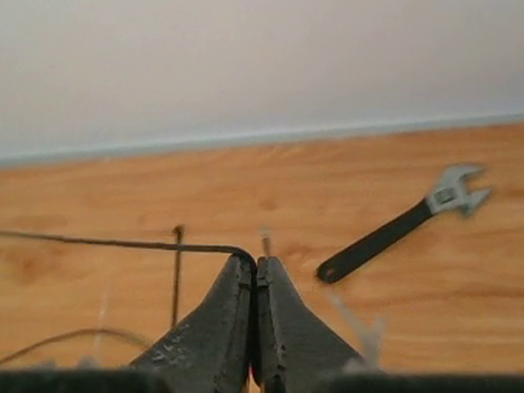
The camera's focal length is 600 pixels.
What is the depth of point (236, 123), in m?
0.711
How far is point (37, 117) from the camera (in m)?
0.754
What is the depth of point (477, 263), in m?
0.535
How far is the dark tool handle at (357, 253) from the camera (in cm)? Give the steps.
True size ≈ 12.6 cm
Endpoints: (320, 279), (428, 206)
Size in pixels = sqrt((428 - 320)^2 + (279 - 206)^2) = 130 px
Depth = focal length * true size / size in pixels = 600 * 12.6 / 130 = 58.2 cm
